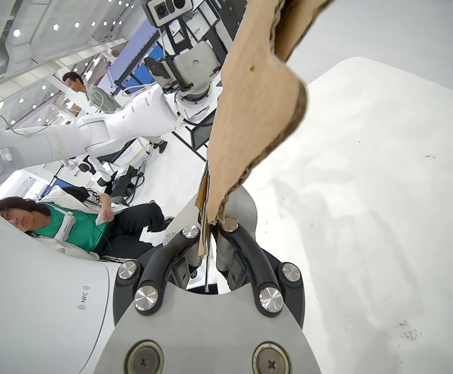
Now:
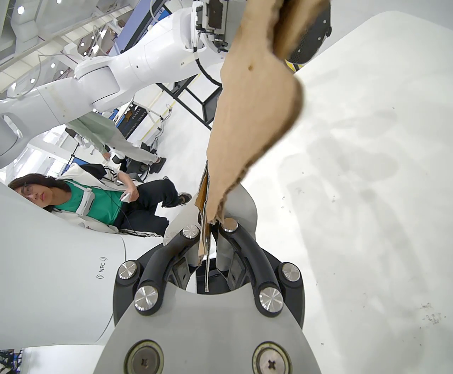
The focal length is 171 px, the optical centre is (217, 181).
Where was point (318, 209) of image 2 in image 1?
[300, 233]
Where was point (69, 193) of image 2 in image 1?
[49, 217]
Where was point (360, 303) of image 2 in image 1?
[342, 324]
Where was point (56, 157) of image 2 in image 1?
[37, 178]
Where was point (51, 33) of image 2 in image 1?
[45, 56]
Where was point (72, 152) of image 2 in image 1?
[55, 173]
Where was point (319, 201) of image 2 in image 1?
[300, 225]
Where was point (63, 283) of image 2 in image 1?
[44, 313]
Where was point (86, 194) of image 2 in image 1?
[66, 218]
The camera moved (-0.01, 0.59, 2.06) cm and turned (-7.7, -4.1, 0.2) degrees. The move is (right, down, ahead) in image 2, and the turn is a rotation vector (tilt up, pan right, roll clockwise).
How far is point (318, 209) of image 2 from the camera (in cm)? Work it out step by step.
Same point in image 1: (300, 233)
Lens distortion: too large to triangulate
Depth ~ 30.9 cm
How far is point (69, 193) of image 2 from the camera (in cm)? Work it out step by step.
Same point in image 1: (49, 217)
Lens distortion: too large to triangulate
Depth ~ 100.6 cm
